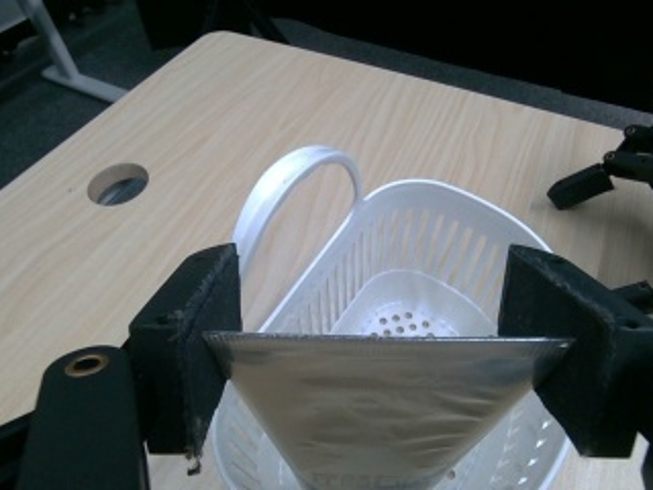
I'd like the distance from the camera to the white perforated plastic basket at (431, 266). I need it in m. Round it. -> Roughly 0.26 m.
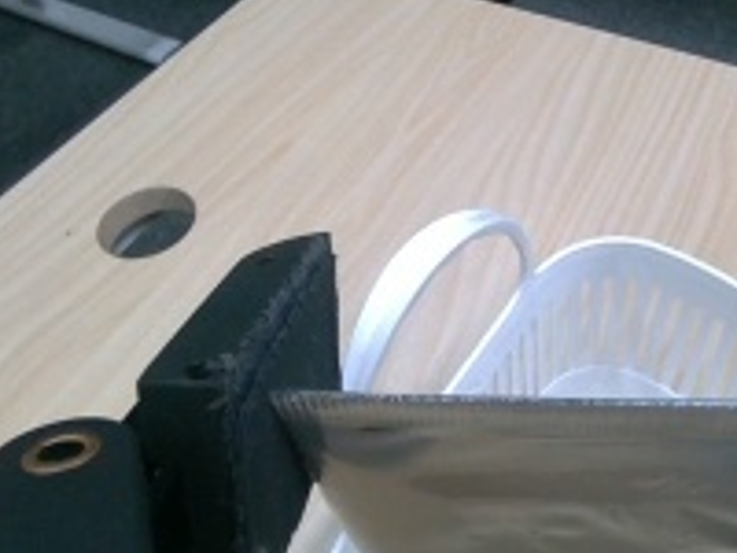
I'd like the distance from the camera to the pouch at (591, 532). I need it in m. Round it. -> Roughly 0.07 m.
